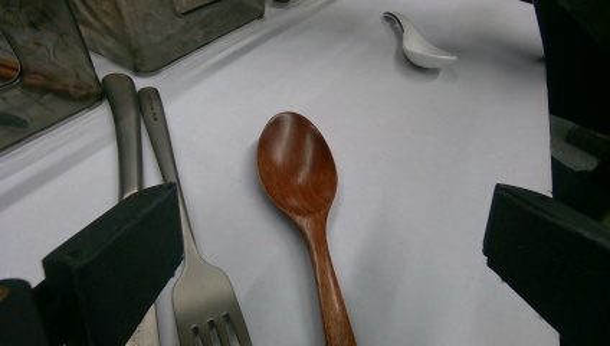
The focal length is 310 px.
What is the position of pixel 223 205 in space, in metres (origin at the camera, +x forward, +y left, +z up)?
(0.155, 0.040, -0.016)

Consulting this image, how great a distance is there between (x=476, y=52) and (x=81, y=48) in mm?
343

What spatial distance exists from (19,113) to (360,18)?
30.5 centimetres

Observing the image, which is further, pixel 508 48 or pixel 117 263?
pixel 508 48

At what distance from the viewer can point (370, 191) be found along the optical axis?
17.4 centimetres

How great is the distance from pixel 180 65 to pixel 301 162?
13.1cm

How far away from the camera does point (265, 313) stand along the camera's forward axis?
124 millimetres

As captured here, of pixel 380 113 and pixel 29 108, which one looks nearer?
pixel 29 108

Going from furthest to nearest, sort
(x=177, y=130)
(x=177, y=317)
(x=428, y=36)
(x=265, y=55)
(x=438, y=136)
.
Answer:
1. (x=428, y=36)
2. (x=265, y=55)
3. (x=438, y=136)
4. (x=177, y=130)
5. (x=177, y=317)

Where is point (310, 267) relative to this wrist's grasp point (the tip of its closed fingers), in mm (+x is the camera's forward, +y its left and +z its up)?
(28, 8, -36)

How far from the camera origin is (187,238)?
5.47 inches

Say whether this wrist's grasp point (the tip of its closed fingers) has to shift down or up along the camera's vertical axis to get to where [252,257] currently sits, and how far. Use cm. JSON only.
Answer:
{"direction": "down", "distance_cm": 3.1}

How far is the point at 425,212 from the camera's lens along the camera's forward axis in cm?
17.0

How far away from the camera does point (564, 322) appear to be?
63mm

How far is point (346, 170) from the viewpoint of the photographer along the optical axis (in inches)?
7.18

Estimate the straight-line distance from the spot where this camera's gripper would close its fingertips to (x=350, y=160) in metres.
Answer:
0.079

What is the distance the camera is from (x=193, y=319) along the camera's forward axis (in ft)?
0.384

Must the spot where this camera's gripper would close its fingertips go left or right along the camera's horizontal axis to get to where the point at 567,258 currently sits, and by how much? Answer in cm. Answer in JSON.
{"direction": "right", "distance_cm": 4.2}

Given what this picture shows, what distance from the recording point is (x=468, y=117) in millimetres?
238

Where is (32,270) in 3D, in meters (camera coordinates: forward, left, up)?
(0.123, 0.108, -0.039)

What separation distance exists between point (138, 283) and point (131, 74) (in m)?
0.189

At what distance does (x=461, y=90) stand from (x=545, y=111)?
7.3 cm

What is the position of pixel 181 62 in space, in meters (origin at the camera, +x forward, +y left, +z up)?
(0.231, 0.090, 0.081)

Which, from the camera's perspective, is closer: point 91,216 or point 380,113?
point 91,216

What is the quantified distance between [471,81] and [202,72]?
9.04 inches

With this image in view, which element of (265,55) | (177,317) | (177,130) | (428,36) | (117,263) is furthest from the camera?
(428,36)

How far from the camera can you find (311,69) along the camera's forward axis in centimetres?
25.0
